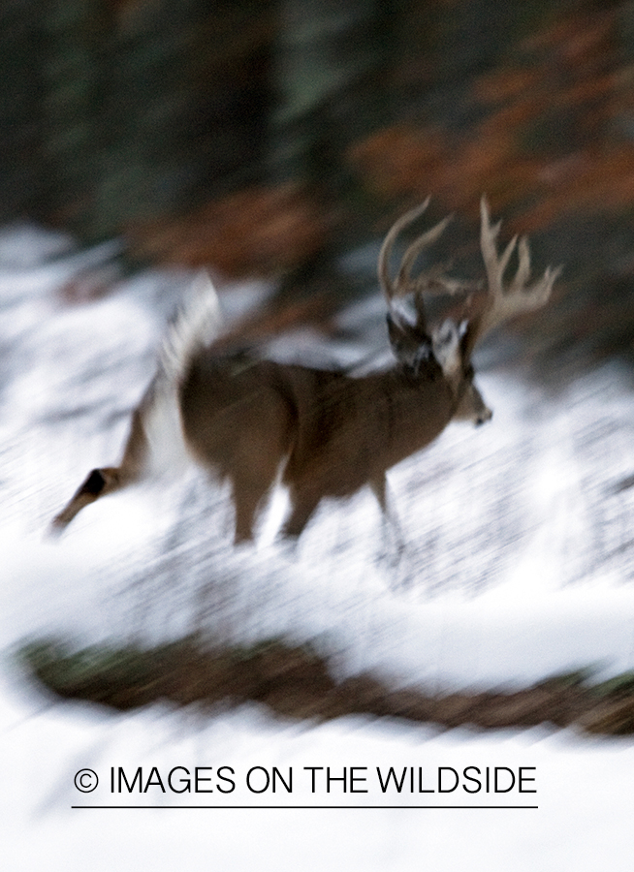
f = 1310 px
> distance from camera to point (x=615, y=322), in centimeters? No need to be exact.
450
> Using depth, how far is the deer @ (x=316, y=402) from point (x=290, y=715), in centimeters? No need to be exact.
106
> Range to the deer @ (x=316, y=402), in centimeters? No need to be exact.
443
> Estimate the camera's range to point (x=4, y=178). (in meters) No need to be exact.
4.41
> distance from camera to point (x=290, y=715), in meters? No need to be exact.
4.40
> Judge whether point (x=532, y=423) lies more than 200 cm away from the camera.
Yes
